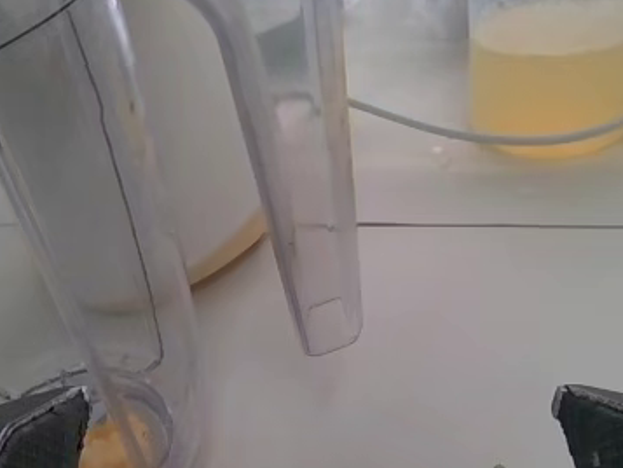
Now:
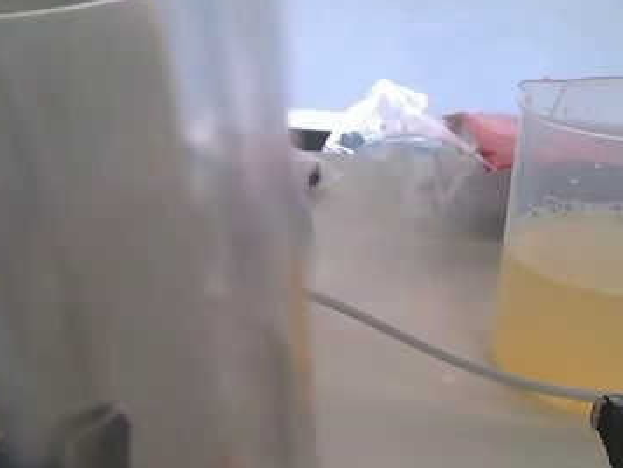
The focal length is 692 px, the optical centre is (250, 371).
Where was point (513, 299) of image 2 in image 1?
[482, 75]
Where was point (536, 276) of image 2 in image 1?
[496, 53]
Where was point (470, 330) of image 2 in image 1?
[462, 110]
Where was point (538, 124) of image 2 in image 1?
out of view
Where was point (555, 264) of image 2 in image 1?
[509, 40]
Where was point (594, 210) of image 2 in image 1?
out of view
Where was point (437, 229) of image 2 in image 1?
[444, 33]
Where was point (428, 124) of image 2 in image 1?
out of view
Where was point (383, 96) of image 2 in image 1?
out of view
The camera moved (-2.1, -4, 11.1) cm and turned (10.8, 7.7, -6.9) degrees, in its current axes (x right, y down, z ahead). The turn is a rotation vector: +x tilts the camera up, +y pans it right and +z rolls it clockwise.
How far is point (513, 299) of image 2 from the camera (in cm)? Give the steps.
Match in image 1: (482, 75)
Lens distortion: small
Without the rotation = (482, 75) rotated by (-10.8, -7.7, 6.9) degrees = (396, 248)
Disparity in x = 396 − 513 = -117 px
Pixels from centre = 396 − 250 = 146 px
Depth = (focal length × move right − pixels from centre × move ahead) / disparity = (692 × (-2.1) − 146 × 11.1) / (-117) = (-1453.2 − 1620.6) / (-117) = -3073.8 / (-117) = 26.3 cm
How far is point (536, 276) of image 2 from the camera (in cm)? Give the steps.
Match in image 1: (496, 53)
Lens distortion: small
Without the rotation = (496, 53) rotated by (-10.8, -7.7, 6.9) degrees = (409, 231)
Disparity in x = 409 − 536 = -127 px
Pixels from centre = 409 − 250 = 159 px
Depth = (focal length × move right − pixels from centre × move ahead) / disparity = (692 × (-2.1) − 159 × 11.1) / (-127) = (-1453.2 − 1764.9) / (-127) = -3218.1 / (-127) = 25.3 cm
